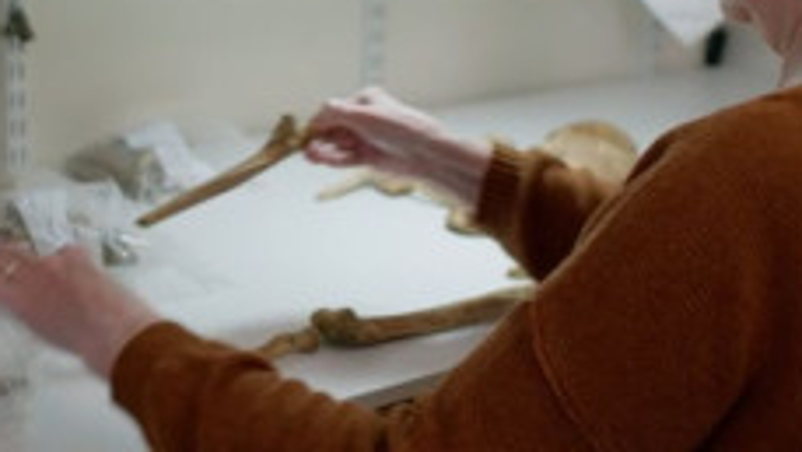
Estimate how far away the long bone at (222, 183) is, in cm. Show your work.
Endpoints: (144, 228), (298, 120)
Real size ~ 20.3 cm
Apparent size = sqrt((298 - 144)**2 + (228 - 120)**2) = 188 px
Focal length ~ 1430 px
Distance from the camera = focal length * real size / apparent size = 1430 * 20.3 / 188 = 154.4 cm
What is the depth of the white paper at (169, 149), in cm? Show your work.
Endpoints: (142, 125), (198, 182)
Real size ~ 10.1 cm
Apparent size = sqrt((198 - 142)**2 + (182 - 125)**2) = 80 px
Distance from the camera = focal length * real size / apparent size = 1430 * 10.1 / 80 = 180.5 cm
